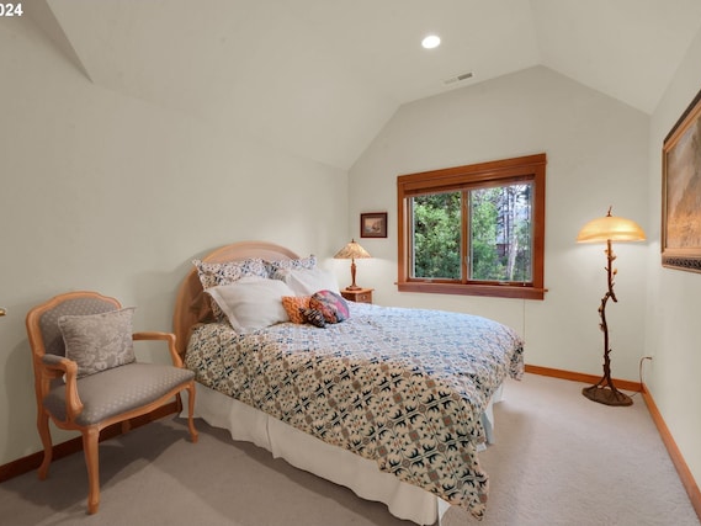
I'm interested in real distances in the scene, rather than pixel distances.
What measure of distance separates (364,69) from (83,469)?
12.6 feet

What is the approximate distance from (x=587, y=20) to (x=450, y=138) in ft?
5.68

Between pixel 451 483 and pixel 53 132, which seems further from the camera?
pixel 53 132

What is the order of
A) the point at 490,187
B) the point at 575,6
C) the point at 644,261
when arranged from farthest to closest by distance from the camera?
the point at 490,187, the point at 644,261, the point at 575,6

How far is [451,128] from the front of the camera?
3.83m

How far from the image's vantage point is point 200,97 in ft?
9.30

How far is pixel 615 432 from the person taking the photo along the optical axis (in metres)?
2.28

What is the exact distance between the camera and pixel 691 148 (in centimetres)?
169

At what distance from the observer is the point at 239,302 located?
2521mm

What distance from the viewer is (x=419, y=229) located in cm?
430

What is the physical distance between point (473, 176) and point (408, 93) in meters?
1.24

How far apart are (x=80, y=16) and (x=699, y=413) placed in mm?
4007

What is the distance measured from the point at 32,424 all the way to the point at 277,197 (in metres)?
2.60

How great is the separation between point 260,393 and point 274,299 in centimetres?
79

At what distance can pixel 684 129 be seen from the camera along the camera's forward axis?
5.91 feet

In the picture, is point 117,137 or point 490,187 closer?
point 117,137

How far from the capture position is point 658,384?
2.39m

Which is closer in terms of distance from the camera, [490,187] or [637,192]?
[637,192]

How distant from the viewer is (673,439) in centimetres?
200

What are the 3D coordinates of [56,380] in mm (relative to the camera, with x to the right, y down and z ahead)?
(-1768, 704, 2095)

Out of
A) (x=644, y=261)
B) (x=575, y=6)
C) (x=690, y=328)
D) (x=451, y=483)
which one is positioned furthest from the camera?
(x=644, y=261)

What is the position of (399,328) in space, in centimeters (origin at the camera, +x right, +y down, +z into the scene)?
(36, 47, 242)

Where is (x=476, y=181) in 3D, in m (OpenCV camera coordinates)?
(1.40, -0.90, 3.71)
